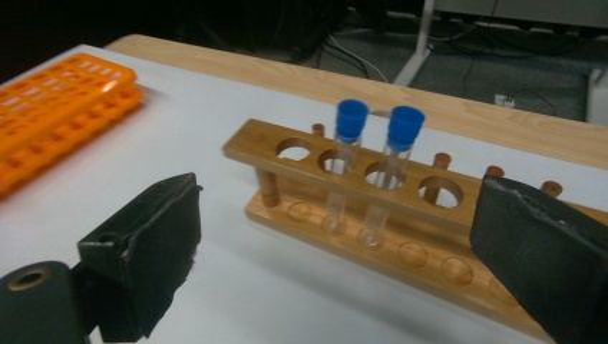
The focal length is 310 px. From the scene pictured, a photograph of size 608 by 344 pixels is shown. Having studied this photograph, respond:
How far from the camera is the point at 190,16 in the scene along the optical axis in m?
1.466

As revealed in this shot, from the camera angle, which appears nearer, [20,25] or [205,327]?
[205,327]

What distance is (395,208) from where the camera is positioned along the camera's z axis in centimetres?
16.9

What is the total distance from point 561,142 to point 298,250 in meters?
0.302

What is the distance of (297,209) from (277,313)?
0.079m

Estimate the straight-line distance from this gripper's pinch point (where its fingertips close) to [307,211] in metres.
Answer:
0.144

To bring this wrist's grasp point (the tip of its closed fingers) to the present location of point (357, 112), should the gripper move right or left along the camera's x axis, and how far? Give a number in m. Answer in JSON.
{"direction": "right", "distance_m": 0.019}

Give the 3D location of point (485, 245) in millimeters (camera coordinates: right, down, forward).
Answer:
(50, 20, 85)

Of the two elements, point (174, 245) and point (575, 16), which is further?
point (575, 16)

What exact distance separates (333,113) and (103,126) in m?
0.280

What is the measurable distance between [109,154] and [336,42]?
1.725 m

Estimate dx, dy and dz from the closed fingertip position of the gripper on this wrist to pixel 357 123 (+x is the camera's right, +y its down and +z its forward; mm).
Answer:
(19, -31, 46)

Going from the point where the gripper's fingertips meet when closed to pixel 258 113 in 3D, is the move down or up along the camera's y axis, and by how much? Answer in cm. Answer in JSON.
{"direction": "up", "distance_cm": 7.5}

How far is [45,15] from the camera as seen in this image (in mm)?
988

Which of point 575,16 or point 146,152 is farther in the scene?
point 575,16

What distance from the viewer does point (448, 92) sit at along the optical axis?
142.6 cm

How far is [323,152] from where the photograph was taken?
7.73 inches

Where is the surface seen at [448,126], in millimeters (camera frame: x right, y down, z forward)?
(167, -52, 359)

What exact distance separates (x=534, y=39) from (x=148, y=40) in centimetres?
193.2

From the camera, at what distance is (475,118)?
0.365 meters

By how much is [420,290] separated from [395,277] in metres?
0.019

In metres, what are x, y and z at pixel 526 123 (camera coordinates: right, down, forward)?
(0.254, -0.054, 0.352)

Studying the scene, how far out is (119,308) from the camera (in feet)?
0.197

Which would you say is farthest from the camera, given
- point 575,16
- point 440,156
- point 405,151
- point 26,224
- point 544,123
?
point 575,16

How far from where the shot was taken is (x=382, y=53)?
1714mm

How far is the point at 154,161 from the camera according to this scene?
0.331 metres

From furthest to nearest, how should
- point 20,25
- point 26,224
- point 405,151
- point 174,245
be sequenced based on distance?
point 20,25 > point 26,224 > point 405,151 > point 174,245
